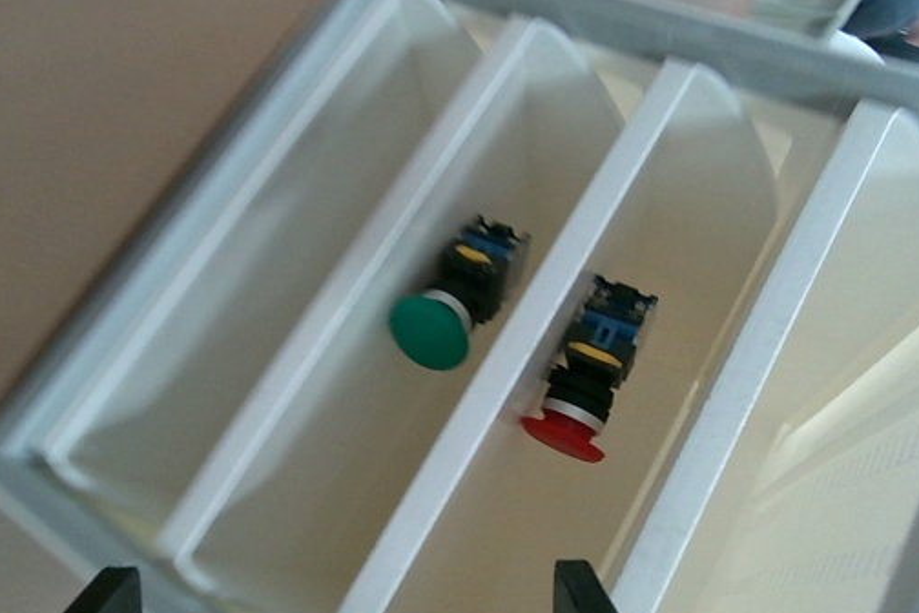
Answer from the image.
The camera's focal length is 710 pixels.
Side offset from my fingertips to the red cap (centimeters)? No need to be exact. right by 8
Determine the axial distance between the fingertips and the red cap. (in centimeters) No need to be exact. Leave out the unit. 14
